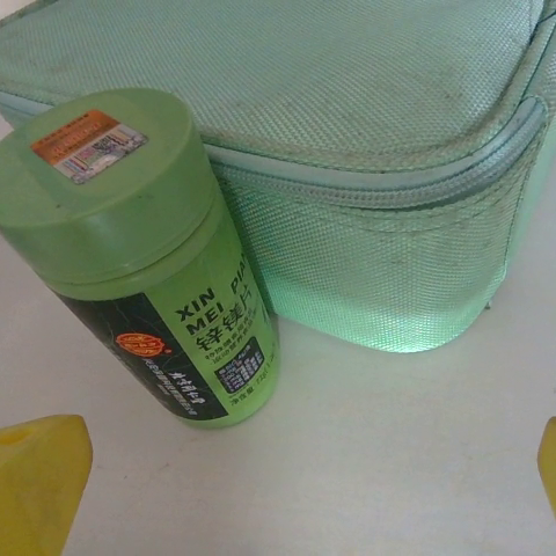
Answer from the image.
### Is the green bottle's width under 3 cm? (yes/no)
No.

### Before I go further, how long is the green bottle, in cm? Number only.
10.7

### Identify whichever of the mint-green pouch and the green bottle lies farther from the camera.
mint-green pouch

